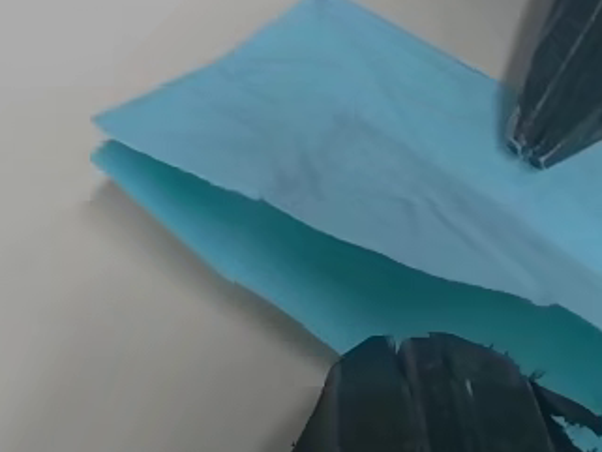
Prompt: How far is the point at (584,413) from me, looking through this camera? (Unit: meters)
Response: Looking through the camera, the point at (584,413) is about 0.087 m away.

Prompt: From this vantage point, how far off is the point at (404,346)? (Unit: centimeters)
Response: In camera coordinates, the point at (404,346) has a depth of 7.5 cm.

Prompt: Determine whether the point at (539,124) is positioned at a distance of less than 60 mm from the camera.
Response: No.

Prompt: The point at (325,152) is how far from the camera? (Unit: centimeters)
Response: The distance from the camera to the point at (325,152) is 10.7 cm.

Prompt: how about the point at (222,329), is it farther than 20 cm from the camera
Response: No.

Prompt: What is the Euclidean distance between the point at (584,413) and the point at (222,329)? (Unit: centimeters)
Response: Taking depth into account, the point at (584,413) and the point at (222,329) are 4.9 cm apart.

